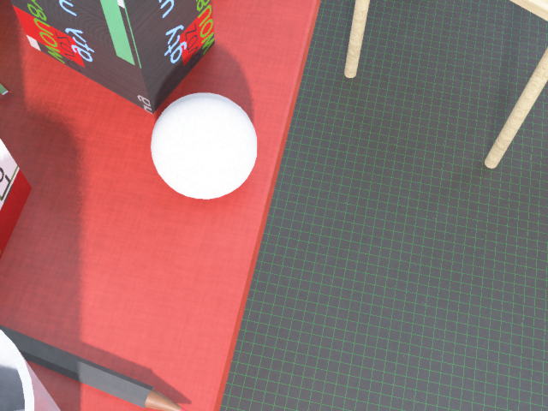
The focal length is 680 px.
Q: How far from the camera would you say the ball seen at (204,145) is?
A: 13.2 inches
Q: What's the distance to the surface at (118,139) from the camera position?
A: 15.7 inches
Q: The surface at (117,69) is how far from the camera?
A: 15.1 inches
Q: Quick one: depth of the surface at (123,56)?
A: 14.5 inches
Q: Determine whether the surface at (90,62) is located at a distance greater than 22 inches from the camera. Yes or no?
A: no
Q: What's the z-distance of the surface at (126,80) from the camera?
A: 15.3 inches
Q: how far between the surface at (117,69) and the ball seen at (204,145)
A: 3.5 inches
